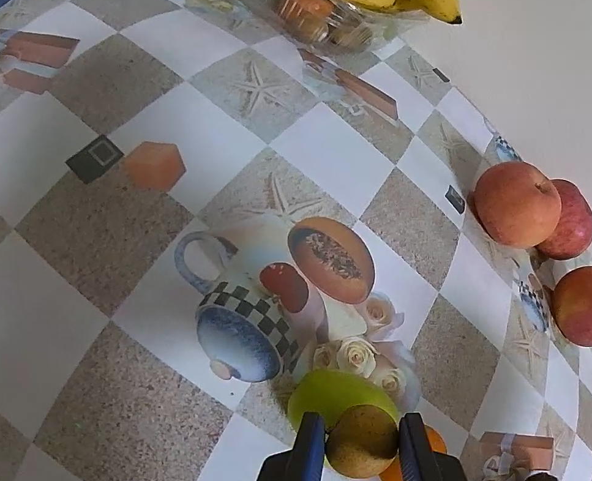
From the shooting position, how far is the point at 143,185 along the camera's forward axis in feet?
0.55

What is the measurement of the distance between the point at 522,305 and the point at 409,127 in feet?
0.55

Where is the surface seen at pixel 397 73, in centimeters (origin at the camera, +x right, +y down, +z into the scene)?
(8.4, -15.6, 31.2)

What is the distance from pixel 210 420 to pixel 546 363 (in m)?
0.26

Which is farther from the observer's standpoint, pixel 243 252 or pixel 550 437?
pixel 550 437

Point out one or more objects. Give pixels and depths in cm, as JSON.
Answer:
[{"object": "green apple", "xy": [332, 393], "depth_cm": 13.5}, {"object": "small firm yellowish fruit", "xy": [361, 442], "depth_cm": 10.1}]

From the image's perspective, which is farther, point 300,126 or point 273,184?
point 300,126

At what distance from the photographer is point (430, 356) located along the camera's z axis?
0.639 ft

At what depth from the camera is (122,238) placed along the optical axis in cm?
15.4

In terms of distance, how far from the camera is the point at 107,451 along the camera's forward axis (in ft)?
0.38

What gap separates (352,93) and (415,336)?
17.9 cm

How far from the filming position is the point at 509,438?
0.637 ft

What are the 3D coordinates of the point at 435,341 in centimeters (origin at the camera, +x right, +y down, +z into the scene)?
(8.0, 5.7, 20.0)

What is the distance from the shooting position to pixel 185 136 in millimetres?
187

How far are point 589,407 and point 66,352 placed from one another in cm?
40.7

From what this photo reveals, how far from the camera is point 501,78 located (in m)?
0.32

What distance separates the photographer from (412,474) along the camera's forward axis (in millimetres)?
78

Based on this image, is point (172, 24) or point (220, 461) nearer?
point (220, 461)
